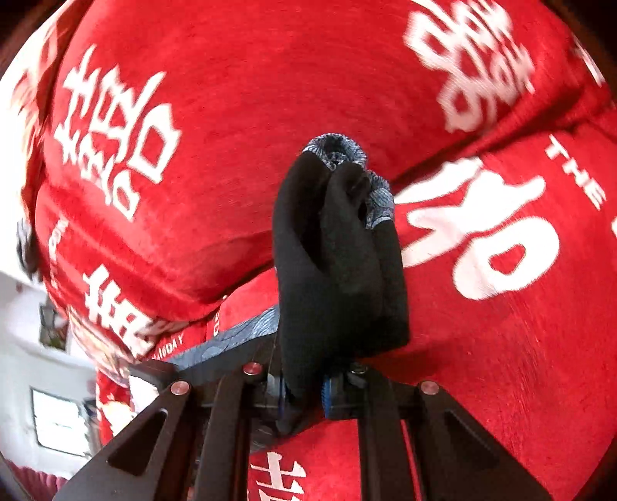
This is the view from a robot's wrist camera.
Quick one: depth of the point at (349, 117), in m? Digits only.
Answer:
0.185
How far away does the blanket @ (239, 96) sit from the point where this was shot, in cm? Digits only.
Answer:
17.4
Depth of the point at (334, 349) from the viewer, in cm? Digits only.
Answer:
9.1
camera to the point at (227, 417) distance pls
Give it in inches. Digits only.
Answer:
2.2
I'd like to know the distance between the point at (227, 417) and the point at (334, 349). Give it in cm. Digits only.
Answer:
5.1
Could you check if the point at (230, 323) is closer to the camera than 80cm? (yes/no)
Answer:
yes
